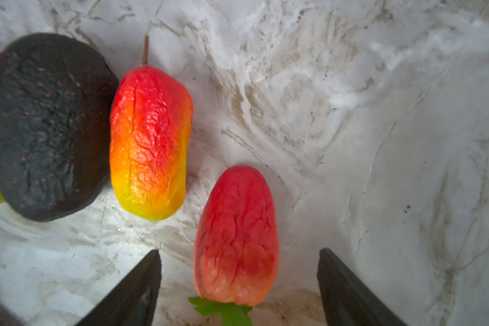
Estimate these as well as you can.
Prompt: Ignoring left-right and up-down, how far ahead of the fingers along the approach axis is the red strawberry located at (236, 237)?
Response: 14 mm.

